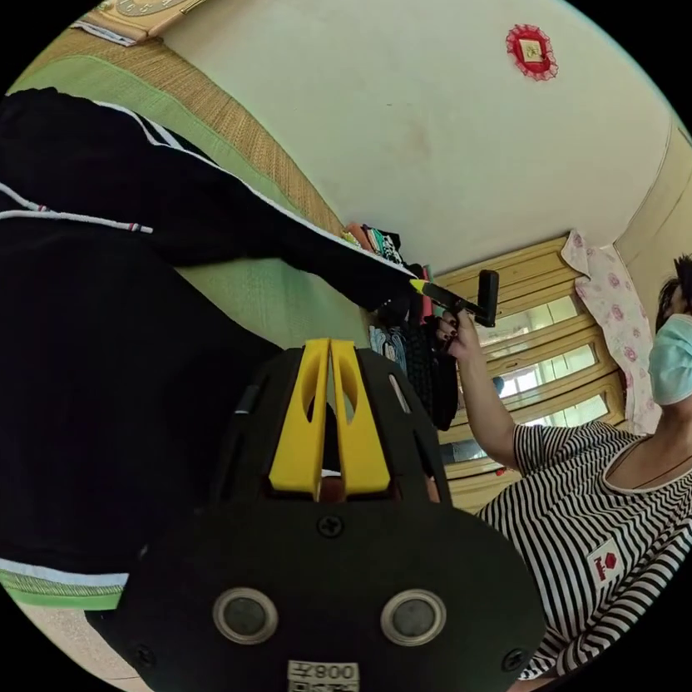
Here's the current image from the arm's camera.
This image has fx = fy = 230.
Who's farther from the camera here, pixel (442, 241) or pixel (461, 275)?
Pixel (461, 275).

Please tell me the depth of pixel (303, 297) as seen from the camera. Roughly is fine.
Around 0.6 metres.

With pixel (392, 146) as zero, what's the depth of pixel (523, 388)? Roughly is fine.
Around 0.8 metres.

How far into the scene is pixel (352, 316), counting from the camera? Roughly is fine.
Around 0.9 metres.

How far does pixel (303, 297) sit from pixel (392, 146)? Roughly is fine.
Around 0.8 metres.

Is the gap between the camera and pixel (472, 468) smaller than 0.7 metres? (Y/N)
N.

